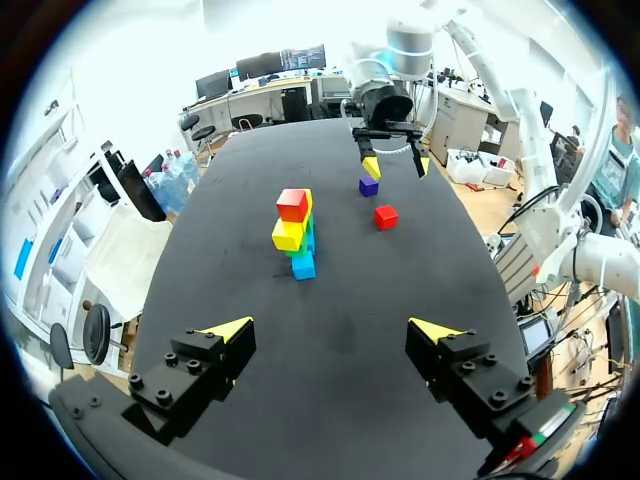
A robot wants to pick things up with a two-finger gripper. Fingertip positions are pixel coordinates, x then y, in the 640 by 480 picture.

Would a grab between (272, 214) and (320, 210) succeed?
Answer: Yes

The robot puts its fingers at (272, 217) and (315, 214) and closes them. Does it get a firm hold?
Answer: Yes

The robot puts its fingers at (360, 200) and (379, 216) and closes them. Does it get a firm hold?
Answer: No

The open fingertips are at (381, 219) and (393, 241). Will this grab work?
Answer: No

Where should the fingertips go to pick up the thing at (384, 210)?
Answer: [[363, 223], [406, 222]]

